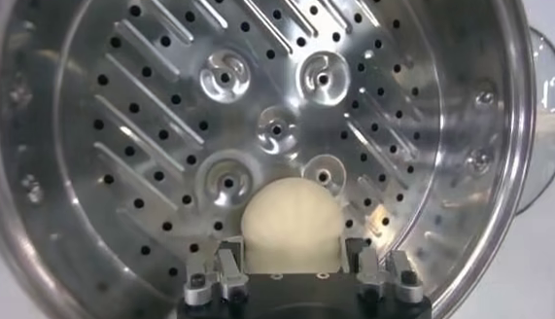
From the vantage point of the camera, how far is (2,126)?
14.3 centimetres

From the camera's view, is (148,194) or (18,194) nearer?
(18,194)

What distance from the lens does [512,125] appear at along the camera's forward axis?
0.205 m

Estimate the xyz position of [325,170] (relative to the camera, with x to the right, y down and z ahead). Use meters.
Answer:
(0.036, 0.009, 0.244)

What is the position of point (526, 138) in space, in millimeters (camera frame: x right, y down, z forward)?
(158, -13, 203)

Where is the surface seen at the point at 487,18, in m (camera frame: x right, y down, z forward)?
(0.130, -0.087, 0.201)

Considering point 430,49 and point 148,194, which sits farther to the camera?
point 430,49

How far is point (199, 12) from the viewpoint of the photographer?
0.212 meters

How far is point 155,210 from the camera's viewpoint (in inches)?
8.62

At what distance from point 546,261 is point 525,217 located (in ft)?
0.286

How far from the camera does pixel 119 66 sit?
204 millimetres

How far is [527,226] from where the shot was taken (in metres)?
0.466

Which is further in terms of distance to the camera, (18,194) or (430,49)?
(430,49)

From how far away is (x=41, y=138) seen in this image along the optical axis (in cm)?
17.7

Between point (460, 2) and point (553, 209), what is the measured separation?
1.416 feet

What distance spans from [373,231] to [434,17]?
0.170 metres

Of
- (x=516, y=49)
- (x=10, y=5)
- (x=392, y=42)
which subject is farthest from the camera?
(x=392, y=42)

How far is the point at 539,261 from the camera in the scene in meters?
0.478

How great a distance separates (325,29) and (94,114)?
0.547 ft

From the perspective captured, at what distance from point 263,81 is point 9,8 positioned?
0.450 ft

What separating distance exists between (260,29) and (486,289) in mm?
480

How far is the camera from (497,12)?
193 millimetres

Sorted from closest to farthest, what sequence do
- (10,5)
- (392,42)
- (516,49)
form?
(10,5) → (516,49) → (392,42)
